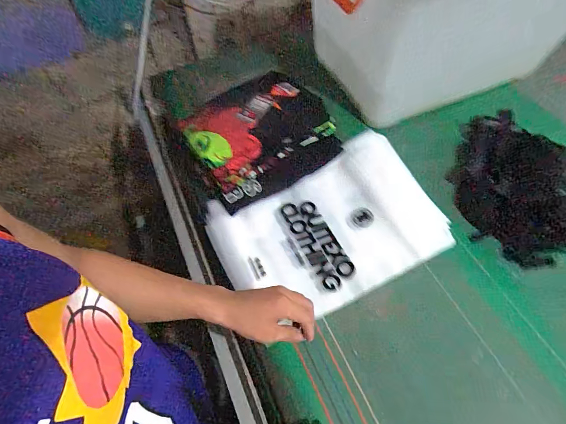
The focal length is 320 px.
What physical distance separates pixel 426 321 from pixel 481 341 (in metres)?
0.09

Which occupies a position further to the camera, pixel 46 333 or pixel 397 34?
pixel 397 34

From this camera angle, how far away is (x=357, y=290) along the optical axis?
0.55 m

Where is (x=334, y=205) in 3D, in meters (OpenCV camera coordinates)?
(0.103, -0.013, 0.643)

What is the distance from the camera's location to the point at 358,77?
884 millimetres

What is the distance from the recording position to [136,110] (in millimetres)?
797

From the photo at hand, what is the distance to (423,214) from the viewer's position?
1.979 feet

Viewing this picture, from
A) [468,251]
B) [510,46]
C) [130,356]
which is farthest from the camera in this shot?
[510,46]

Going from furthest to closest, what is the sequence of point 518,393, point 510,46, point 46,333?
point 510,46 → point 518,393 → point 46,333

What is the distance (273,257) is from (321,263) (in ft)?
0.29

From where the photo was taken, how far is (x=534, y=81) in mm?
829

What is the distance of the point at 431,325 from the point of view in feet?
1.84

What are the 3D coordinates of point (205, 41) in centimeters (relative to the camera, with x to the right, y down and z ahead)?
(-28.7, -63.0, 119.8)

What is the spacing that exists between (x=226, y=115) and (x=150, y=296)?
421 millimetres

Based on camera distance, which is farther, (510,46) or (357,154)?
(510,46)

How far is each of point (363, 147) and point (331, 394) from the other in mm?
465

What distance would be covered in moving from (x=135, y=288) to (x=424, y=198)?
0.52 meters

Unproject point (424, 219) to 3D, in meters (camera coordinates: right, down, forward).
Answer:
(0.262, 0.013, 0.598)

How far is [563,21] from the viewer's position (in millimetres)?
710

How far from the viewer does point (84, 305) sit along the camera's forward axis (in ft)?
0.94

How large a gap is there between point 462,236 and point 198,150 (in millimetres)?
547

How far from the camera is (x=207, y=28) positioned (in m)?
1.20
